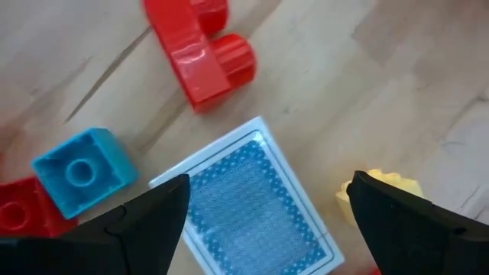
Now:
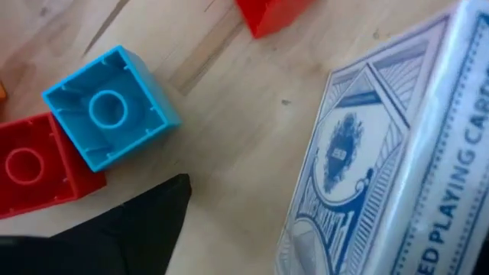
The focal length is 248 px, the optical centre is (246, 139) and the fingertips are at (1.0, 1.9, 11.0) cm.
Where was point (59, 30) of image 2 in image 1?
[46, 106]
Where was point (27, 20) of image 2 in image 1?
[21, 98]
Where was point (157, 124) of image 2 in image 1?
[117, 183]
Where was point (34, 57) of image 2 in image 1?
[24, 126]
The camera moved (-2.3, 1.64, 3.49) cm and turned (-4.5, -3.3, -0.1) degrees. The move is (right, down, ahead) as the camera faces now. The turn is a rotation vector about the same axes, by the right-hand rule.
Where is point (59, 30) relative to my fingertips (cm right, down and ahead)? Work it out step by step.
Same point in image 1: (46, 106)
Lens distortion: small
Without the rotation = (46, 106) rotated by (4.5, 3.3, 0.1) degrees = (66, 87)
Shift in y = 87 - 30 = 57 px
Pixels from centre = 87 - 139 = -52 px
Depth = (focal length * move down - pixels from centre * move ahead) / shift = (248 * 1.64 - (-52) * 3.49) / 57 = (406.72 - (-181.48)) / 57 = 588.2 / 57 = 10.3 cm
Right of the camera ≈ -7.9 cm
Down from the camera ≈ -4.6 cm
From the fingertips = (right, down, depth) - fingertips = (-7.9, -4.6, 10.3) - (1.0, 1.9, 11.0) = (-8.9, -6.5, -0.7) cm
Would closing now pinch that exact spot? no
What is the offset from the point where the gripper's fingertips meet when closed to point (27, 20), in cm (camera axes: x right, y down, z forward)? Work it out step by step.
Same point in image 1: (21, 98)
Lens distortion: small
Without the rotation = (21, 98) rotated by (4.5, 3.3, 0.1) degrees = (43, 80)
Shift in y = 80 - 20 = 60 px
Pixels from centre = 80 - 139 = -59 px
Depth = (focal length * move down - pixels from centre * move ahead) / shift = (248 * 1.64 - (-59) * 3.49) / 60 = (406.72 - (-205.91)) / 60 = 612.63 / 60 = 10.2 cm
Right of the camera = (x - centre x) * depth / focal length = (27 - 246) * 10.2 / 248 = -9.0 cm
Down from the camera = (y - centre y) * depth / focal length = (20 - 139) * 10.2 / 248 = -4.9 cm
From the fingertips = (right, down, depth) - fingertips = (-9.0, -4.9, 10.2) - (1.0, 1.9, 11.0) = (-10.0, -6.8, -0.8) cm
Would closing now pinch that exact spot? no
